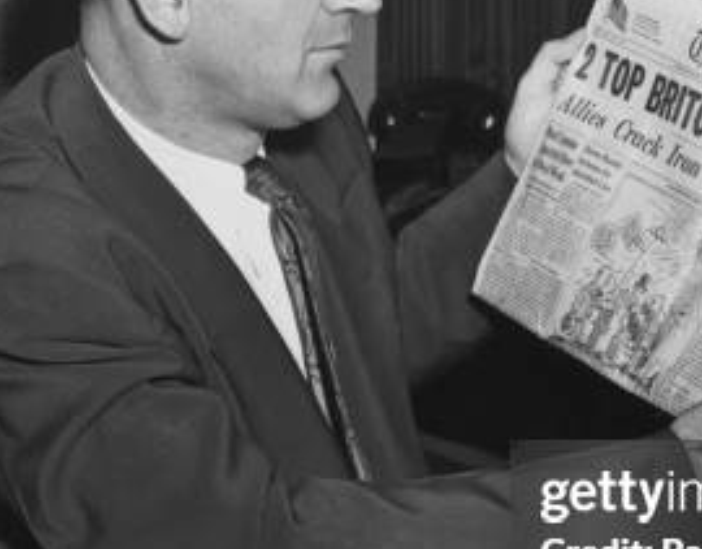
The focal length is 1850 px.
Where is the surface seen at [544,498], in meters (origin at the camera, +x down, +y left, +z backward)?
(0.17, -0.14, -1.37)

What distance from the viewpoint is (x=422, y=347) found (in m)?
2.03

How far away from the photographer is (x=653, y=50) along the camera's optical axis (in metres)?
1.66

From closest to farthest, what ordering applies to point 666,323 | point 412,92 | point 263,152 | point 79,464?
1. point 79,464
2. point 666,323
3. point 263,152
4. point 412,92

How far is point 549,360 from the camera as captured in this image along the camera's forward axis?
2.84 meters

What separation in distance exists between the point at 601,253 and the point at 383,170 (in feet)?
4.12

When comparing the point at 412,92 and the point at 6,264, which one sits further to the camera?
the point at 412,92

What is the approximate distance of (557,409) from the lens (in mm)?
2848

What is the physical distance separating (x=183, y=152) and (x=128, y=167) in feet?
0.47

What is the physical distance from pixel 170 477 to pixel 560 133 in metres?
0.58

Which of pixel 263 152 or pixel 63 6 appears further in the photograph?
pixel 63 6

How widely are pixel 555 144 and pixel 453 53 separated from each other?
1.78 metres

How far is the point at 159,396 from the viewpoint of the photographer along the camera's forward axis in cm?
139

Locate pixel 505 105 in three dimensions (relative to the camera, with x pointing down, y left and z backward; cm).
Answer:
(-28, -26, -311)

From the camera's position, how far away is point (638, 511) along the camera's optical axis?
1385 mm

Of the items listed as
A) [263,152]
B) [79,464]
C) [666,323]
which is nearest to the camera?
[79,464]

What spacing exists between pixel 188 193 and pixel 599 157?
39cm

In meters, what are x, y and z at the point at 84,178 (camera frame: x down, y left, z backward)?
(-0.08, 0.23, -1.60)

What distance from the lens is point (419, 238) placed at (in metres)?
2.04

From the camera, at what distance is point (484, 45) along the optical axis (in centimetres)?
349

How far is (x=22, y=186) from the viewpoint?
1.55m

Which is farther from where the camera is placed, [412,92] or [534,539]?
[412,92]

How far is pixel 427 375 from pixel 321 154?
0.29 m
